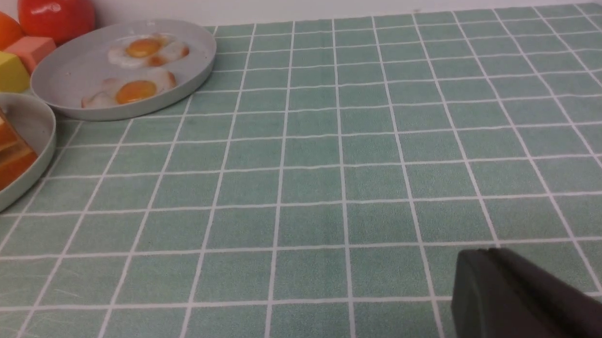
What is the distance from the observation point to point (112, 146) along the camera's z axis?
0.393 m

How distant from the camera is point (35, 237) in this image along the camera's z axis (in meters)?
0.319

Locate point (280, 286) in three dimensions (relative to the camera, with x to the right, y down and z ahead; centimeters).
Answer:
(-1.3, 7.3, 27.1)

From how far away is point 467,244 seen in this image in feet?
0.928

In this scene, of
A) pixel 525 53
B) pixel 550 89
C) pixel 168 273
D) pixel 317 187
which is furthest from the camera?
pixel 525 53

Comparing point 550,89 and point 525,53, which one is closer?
point 550,89

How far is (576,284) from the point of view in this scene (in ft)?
0.831

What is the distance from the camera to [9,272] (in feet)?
0.972

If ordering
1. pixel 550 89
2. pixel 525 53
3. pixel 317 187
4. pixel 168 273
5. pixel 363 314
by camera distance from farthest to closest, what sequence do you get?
pixel 525 53 > pixel 550 89 > pixel 317 187 > pixel 168 273 > pixel 363 314

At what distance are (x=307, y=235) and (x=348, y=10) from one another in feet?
1.158

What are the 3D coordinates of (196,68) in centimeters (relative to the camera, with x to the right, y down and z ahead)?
(-11.1, -10.7, 47.3)

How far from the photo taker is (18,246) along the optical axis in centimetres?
31.3

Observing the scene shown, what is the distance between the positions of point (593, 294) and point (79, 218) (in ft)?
1.125

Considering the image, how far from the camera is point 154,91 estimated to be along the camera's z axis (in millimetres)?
434

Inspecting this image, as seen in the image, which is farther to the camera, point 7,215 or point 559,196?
point 7,215

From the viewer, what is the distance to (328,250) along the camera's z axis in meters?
0.289

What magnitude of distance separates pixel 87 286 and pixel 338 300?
0.160 metres

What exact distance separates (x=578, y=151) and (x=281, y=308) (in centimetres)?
26.0

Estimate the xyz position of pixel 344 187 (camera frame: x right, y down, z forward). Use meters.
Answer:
(0.033, 0.014, 0.332)

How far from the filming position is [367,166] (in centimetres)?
34.8

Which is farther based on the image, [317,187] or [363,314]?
[317,187]

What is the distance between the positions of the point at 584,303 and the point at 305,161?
11.02 inches

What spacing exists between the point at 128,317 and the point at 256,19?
1.340 feet
